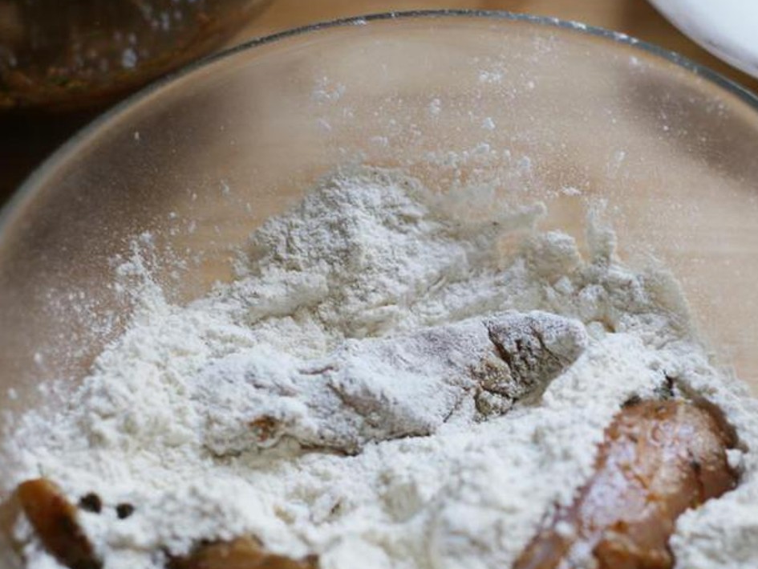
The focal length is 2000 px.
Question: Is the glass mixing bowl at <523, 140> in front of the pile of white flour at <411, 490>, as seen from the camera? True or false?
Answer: False

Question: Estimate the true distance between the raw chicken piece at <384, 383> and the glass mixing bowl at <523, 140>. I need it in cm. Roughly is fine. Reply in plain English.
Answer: The estimated distance from the glass mixing bowl at <523, 140> to the raw chicken piece at <384, 383> is 9cm.

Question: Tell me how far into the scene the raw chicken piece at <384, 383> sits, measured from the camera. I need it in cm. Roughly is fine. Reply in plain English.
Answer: From the viewpoint of this photo, the raw chicken piece at <384, 383> is 49cm away.

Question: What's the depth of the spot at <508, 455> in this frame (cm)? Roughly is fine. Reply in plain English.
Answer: Seen from the camera, the spot at <508, 455> lies at a depth of 46cm.

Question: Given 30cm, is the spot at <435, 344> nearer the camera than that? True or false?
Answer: False

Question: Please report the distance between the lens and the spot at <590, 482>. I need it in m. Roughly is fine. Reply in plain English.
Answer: From where the picture was taken, the spot at <590, 482> is about 0.46m away.

